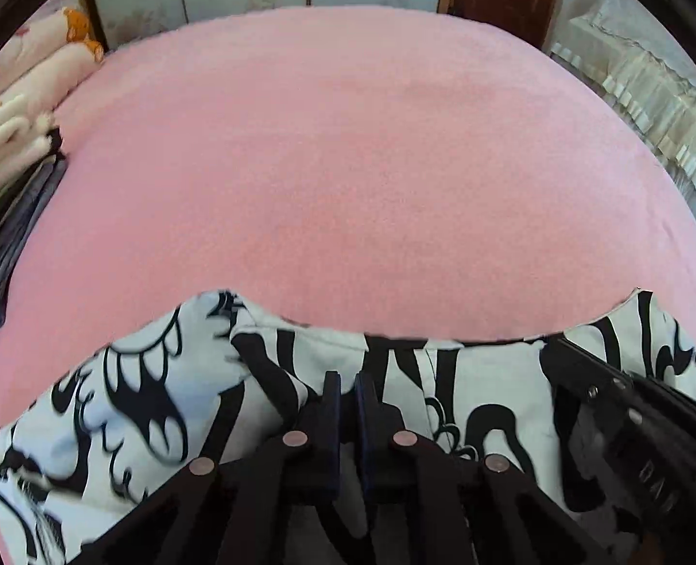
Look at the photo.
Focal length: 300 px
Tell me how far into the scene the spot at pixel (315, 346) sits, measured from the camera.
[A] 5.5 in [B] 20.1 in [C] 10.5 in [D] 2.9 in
A

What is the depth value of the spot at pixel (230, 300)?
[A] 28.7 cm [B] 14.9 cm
B

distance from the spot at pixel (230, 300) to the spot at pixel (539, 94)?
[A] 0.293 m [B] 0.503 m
B

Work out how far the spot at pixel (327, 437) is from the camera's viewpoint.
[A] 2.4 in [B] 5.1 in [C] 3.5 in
C

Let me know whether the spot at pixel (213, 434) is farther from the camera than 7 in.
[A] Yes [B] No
B

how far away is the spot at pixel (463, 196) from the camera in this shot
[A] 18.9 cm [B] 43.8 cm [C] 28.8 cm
A

